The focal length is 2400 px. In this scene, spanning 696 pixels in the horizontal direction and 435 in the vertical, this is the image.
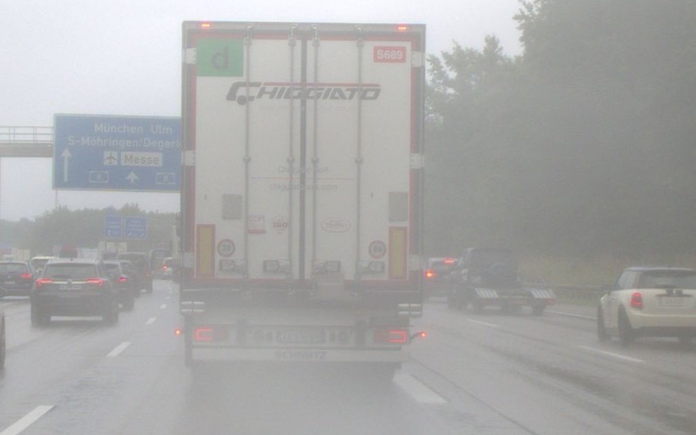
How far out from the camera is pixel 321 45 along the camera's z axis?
25414 mm

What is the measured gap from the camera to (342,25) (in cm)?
2542

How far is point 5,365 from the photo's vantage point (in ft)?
93.1

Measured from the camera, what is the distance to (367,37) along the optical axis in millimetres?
25424

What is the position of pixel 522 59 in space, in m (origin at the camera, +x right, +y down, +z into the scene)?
(1.84, -1.66, 25.43)

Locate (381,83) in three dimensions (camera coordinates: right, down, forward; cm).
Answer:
(36, -141, 2538)

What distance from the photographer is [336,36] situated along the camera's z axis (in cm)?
2524

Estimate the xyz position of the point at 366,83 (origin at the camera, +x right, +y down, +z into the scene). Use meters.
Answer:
(0.19, -1.41, 25.47)

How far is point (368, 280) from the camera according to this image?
2546 cm

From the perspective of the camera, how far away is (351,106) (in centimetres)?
2554

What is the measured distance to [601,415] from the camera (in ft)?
82.2

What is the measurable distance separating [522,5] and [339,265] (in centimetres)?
333

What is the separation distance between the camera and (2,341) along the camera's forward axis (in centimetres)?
2841
